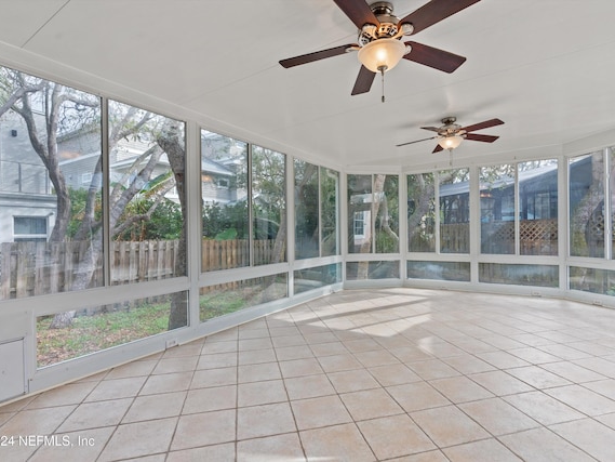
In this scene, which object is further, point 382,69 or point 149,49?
point 149,49

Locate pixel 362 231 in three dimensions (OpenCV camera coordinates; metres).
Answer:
(1.21, 0.00, 6.96)

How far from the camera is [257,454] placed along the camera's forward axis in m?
1.86

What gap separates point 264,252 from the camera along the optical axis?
16.3 feet

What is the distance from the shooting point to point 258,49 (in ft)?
8.24

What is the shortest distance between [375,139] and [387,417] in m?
3.88

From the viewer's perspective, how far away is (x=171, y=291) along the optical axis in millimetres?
3651

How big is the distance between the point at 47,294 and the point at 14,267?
31 cm

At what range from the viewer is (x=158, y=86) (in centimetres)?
318

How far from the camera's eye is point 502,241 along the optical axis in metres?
6.09

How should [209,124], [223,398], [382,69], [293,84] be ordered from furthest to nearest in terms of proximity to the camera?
[209,124] → [293,84] → [223,398] → [382,69]

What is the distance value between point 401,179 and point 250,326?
15.1 feet

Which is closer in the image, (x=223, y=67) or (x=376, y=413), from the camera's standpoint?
(x=376, y=413)

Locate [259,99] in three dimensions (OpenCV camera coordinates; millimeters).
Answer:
(-497, -1395, 3445)

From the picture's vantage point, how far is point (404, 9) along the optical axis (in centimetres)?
203

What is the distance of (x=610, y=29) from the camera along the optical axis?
224cm

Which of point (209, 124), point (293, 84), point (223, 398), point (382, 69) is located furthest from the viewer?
point (209, 124)

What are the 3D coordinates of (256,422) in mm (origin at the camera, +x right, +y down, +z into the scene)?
(-335, 1277, 2173)

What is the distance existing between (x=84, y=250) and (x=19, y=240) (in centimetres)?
46

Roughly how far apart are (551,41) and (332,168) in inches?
176

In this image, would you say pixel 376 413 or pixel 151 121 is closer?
pixel 376 413

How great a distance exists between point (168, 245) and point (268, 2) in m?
2.67

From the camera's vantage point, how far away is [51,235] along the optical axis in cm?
285
